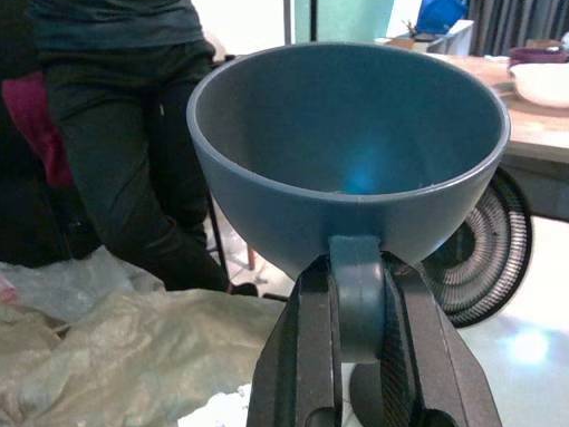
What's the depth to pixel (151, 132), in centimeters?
approximately 86.8 centimeters
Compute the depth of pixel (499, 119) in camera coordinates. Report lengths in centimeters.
approximately 11.8 centimeters
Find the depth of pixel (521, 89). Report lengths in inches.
approximately 38.2 inches
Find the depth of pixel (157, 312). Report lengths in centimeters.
approximately 74.9 centimeters
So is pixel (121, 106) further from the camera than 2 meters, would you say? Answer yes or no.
no
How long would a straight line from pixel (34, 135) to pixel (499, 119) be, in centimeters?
approximately 94.0 centimeters
